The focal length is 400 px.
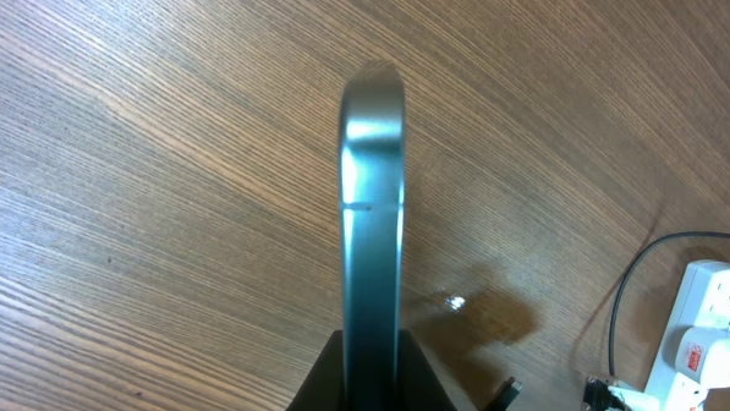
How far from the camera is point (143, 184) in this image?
256 mm

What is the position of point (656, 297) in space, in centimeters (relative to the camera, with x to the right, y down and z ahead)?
(28.7, 9.1, 37.9)

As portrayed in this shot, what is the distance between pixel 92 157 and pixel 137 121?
35mm

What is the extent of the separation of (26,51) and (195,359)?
0.722 feet

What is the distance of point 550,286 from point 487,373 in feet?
0.321

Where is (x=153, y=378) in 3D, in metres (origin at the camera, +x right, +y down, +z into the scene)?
(-0.155, 0.127, 0.290)

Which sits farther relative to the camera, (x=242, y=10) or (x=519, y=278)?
(x=519, y=278)

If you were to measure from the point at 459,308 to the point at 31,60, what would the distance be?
1.094ft

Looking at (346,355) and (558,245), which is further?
(558,245)

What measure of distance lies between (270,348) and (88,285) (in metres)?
0.130

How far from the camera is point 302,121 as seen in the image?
0.267 meters

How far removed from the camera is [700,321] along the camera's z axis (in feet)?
1.191

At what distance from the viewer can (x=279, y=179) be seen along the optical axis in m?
0.273

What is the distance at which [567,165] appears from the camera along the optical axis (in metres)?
0.320

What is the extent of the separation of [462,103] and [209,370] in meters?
0.273

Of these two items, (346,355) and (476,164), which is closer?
(346,355)

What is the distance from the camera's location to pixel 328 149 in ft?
0.905

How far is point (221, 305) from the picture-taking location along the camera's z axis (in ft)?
0.941

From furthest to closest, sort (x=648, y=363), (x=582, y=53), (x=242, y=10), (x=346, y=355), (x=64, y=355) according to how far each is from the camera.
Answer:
(x=648, y=363) → (x=582, y=53) → (x=64, y=355) → (x=242, y=10) → (x=346, y=355)

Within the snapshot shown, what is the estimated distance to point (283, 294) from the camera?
295 mm

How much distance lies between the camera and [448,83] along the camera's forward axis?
0.282 m

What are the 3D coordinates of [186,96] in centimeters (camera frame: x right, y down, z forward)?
(-11.1, -6.8, 24.9)

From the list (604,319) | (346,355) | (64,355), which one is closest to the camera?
(346,355)
